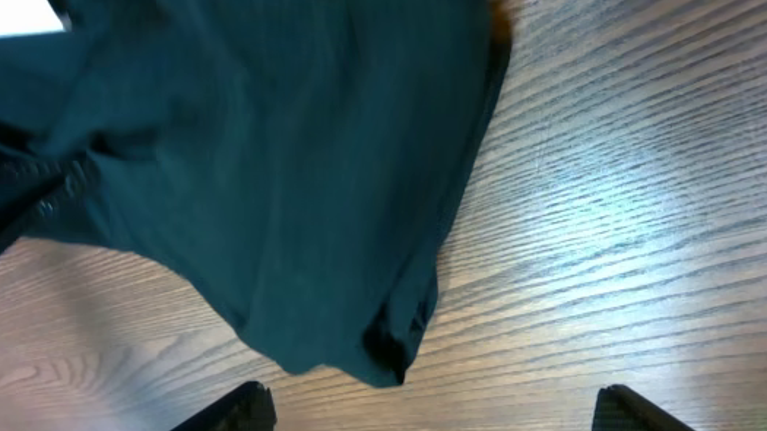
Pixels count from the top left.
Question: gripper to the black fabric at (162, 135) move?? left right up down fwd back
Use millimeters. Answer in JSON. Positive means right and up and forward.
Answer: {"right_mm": -124, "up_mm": 23, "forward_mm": 141}

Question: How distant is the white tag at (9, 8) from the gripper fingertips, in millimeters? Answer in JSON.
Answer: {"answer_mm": 244}

